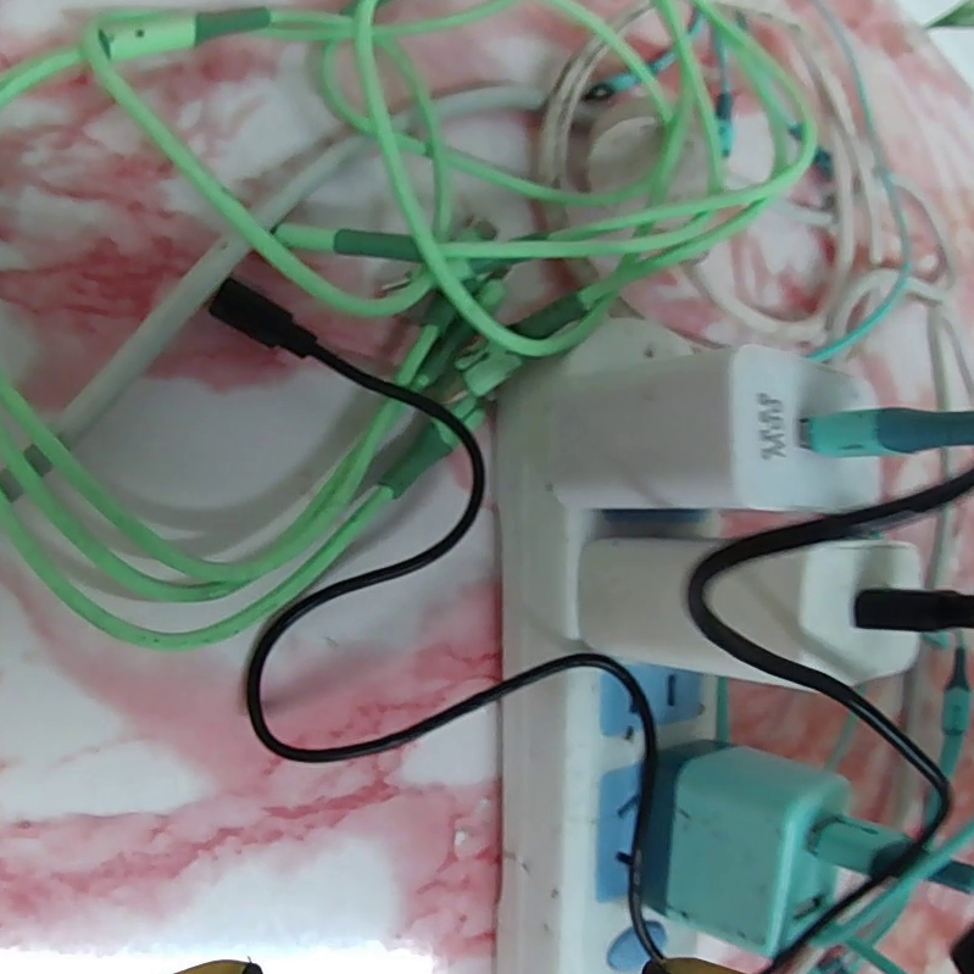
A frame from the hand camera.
<question>If the camera were centred on the white power strip near (533, 744) and should pan to centre the teal plug near (739, 847), which pan direction would be an error, left or right?</question>
<answer>Left</answer>
<question>Of right or left, which half of the picture lacks the teal plug near (739, 847)?</question>
<answer>Left</answer>
